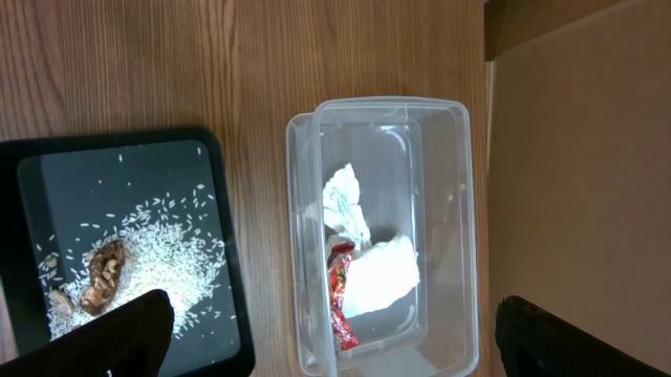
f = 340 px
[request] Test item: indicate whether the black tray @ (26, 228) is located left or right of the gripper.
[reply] From what I can see, left.
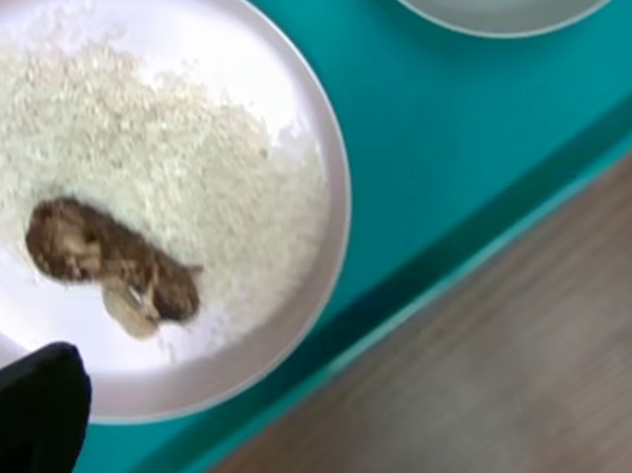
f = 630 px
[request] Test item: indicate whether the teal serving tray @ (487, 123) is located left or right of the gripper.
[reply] From what I can see, right.
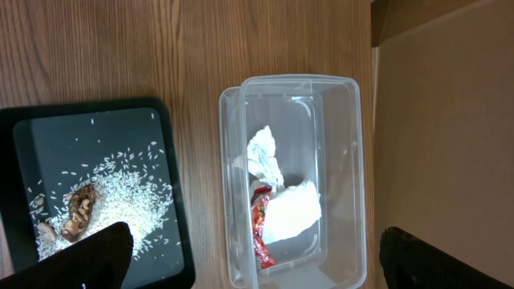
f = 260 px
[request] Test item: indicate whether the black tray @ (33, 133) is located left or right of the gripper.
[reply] From what I can see, left.
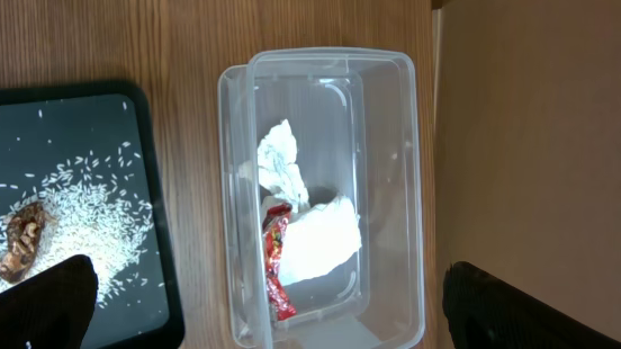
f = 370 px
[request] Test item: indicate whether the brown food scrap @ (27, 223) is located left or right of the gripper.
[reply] From what I can see, left.
